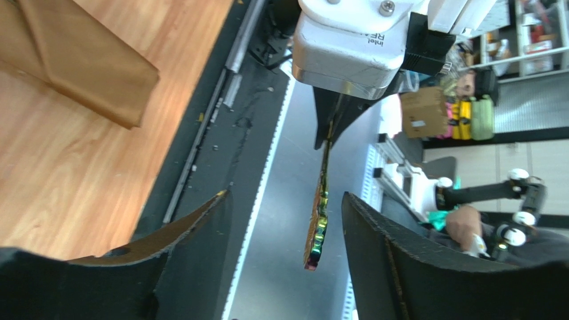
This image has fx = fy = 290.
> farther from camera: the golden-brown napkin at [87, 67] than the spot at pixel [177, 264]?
yes
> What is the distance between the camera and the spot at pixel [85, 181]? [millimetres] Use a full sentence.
The spot at pixel [85, 181] has a depth from the camera of 281 mm.
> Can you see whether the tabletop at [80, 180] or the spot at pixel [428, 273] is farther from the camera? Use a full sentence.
Looking at the tabletop at [80, 180] and the spot at pixel [428, 273], the one further back is the tabletop at [80, 180].
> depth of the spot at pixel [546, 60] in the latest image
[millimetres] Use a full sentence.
Relative to the camera, the spot at pixel [546, 60] in the latest image sits at a depth of 3490 mm.
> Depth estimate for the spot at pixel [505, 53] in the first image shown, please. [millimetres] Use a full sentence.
The spot at pixel [505, 53] in the first image shown appears at a camera distance of 3707 mm.
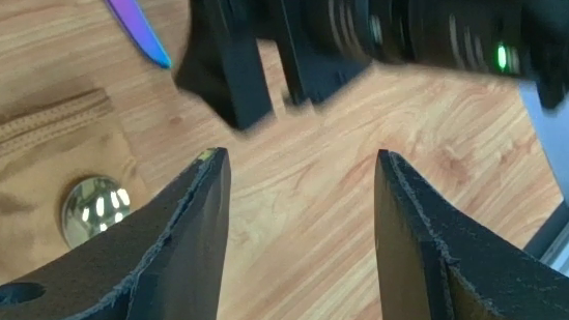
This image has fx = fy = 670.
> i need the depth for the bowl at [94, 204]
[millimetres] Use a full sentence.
As far as I can tell, the bowl at [94, 204] is 368 mm from the camera.
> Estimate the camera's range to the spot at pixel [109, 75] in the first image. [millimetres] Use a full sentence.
Along the camera's viewing axis, the spot at pixel [109, 75] in the first image is 280 mm out.
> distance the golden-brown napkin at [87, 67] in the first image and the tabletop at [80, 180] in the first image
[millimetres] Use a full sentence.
As the crow flies, the golden-brown napkin at [87, 67] in the first image to the tabletop at [80, 180] in the first image is 108 mm.
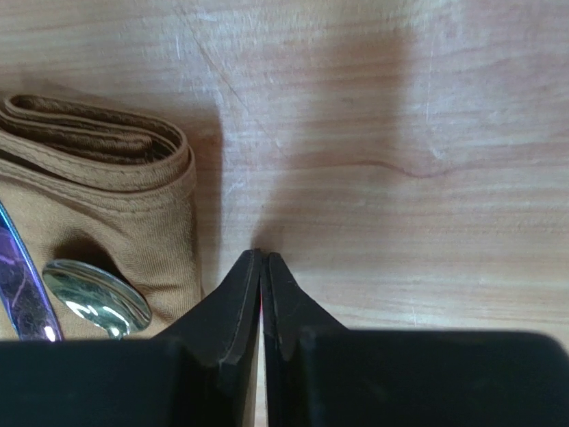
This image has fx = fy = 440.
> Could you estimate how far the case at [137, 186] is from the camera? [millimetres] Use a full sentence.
As far as I can tell, the case at [137, 186] is 123 mm from the camera.
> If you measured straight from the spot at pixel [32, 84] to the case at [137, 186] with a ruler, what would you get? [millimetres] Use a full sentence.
The Euclidean distance from the spot at pixel [32, 84] to the case at [137, 186] measures 49 mm.
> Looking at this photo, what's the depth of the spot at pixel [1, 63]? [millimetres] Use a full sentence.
The spot at pixel [1, 63] sits 129 mm from the camera.
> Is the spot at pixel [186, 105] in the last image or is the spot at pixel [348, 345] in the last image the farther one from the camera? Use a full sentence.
Of the spot at pixel [186, 105] in the last image and the spot at pixel [348, 345] in the last image, the one with the larger depth is the spot at pixel [186, 105] in the last image.
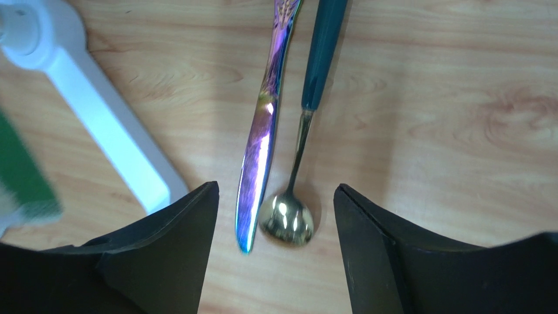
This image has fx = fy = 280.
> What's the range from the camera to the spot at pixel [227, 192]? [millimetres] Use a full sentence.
Measured from the camera, the spot at pixel [227, 192] is 212 mm away.
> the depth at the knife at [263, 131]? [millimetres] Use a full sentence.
Measured from the camera, the knife at [263, 131] is 192 mm away.
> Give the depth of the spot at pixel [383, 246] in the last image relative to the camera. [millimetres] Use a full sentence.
As far as I can tell, the spot at pixel [383, 246] in the last image is 79 mm from the camera.
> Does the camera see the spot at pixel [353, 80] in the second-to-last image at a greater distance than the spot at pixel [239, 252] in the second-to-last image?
no
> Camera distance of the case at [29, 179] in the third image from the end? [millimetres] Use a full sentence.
The case at [29, 179] in the third image from the end has a depth from the camera of 355 mm.
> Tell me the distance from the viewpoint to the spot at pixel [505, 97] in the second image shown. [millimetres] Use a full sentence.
The photo places the spot at pixel [505, 97] in the second image shown at a depth of 698 mm.
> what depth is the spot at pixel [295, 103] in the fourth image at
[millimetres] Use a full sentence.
Seen from the camera, the spot at pixel [295, 103] in the fourth image lies at a depth of 187 mm.
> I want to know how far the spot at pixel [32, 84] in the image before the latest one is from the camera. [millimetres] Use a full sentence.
From the lens, the spot at pixel [32, 84] in the image before the latest one is about 131 mm away.
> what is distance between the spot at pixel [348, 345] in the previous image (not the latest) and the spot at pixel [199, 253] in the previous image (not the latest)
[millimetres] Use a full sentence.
The segment joining the spot at pixel [348, 345] in the previous image (not the latest) and the spot at pixel [199, 253] in the previous image (not the latest) has a length of 122 mm.
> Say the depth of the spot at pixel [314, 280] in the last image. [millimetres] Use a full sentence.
Relative to the camera, the spot at pixel [314, 280] in the last image sits at a depth of 203 mm.
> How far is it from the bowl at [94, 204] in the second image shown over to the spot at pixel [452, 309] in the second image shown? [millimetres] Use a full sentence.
The real-world distance between the bowl at [94, 204] in the second image shown and the spot at pixel [452, 309] in the second image shown is approximately 316 mm.
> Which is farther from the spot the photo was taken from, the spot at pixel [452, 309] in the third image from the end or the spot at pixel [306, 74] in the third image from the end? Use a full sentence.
Between the spot at pixel [452, 309] in the third image from the end and the spot at pixel [306, 74] in the third image from the end, the one lying at greater depth is the spot at pixel [306, 74] in the third image from the end.
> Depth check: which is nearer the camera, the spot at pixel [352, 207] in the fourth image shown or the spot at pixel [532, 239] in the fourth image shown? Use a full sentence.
In the depth comparison of the spot at pixel [352, 207] in the fourth image shown and the spot at pixel [532, 239] in the fourth image shown, the closer one is the spot at pixel [532, 239] in the fourth image shown.
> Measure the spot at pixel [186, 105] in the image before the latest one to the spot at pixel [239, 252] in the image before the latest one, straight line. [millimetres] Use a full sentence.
The distance of the spot at pixel [186, 105] in the image before the latest one from the spot at pixel [239, 252] in the image before the latest one is about 53 mm.
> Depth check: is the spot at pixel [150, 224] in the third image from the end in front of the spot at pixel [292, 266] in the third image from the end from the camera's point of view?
yes
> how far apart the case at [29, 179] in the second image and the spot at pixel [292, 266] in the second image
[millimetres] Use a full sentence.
A straight line from the case at [29, 179] in the second image to the spot at pixel [292, 266] in the second image would be 197 mm long.
